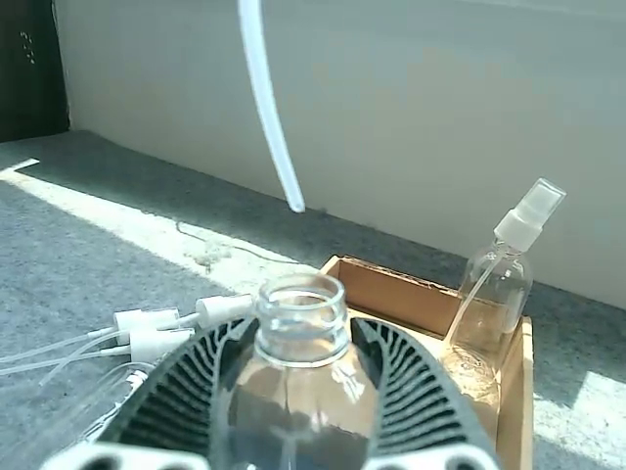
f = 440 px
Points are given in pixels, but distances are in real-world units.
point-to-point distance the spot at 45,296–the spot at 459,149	38.3 cm.
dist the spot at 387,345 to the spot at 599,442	25.3 cm.
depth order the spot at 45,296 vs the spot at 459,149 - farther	The spot at 459,149.
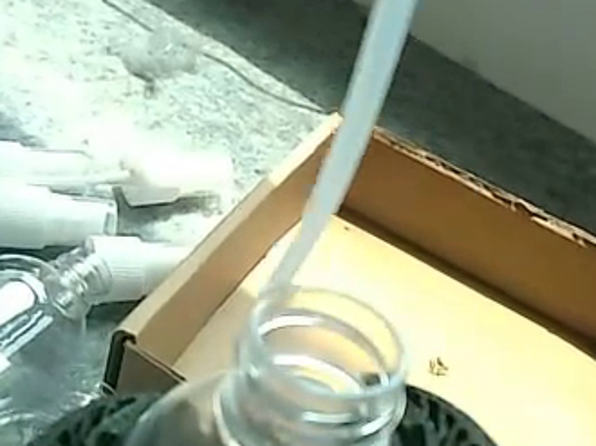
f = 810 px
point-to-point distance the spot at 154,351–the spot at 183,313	1.7 cm.
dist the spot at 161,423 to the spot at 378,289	21.5 cm.
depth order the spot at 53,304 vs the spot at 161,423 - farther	The spot at 53,304.
